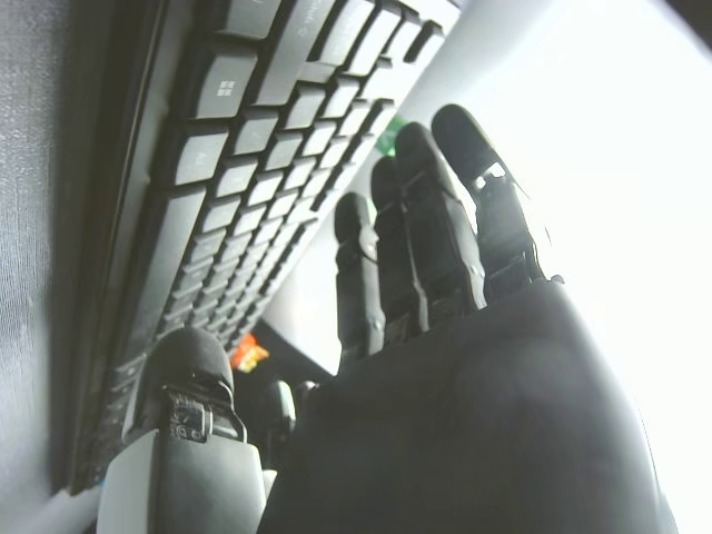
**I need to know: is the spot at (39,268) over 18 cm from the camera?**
No.

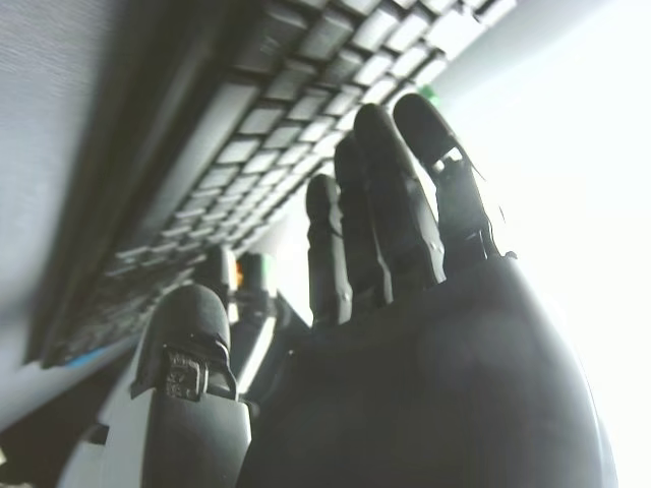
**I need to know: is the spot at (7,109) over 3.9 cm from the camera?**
Yes.

